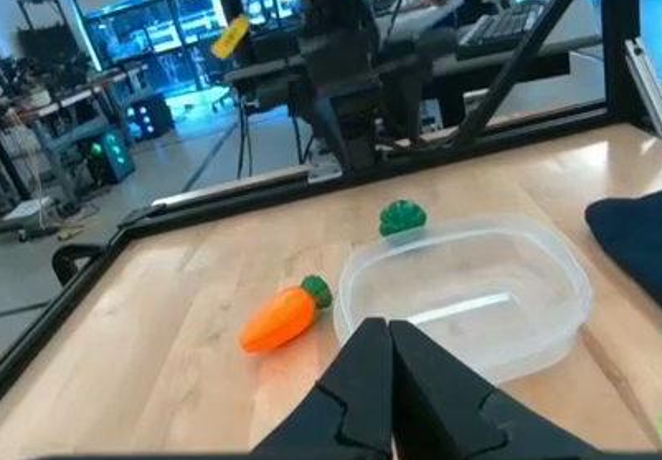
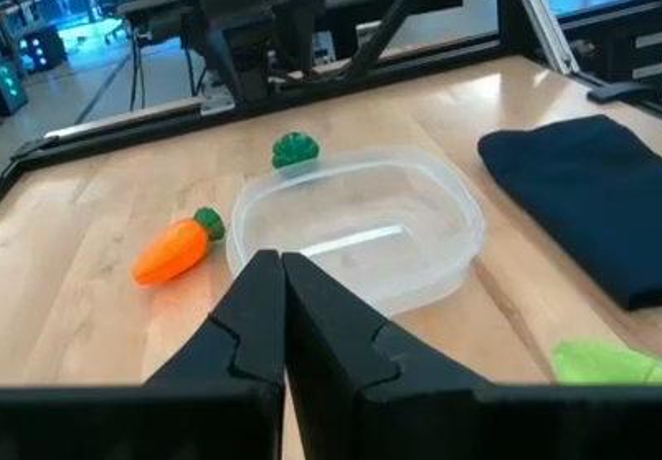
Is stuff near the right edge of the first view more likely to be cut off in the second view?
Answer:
no
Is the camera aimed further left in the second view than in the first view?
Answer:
no
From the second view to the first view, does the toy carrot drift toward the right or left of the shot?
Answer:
right
